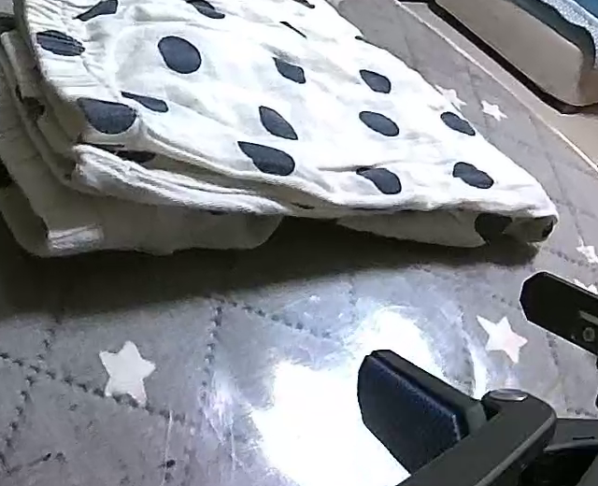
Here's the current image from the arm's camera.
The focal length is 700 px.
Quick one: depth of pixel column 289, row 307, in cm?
Around 26.5 cm.
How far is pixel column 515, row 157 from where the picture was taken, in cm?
43.9 cm or so.
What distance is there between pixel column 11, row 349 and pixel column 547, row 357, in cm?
About 22.9 cm.
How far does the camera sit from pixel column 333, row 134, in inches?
Its depth is about 12.2 in.
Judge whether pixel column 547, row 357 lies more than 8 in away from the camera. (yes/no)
Yes
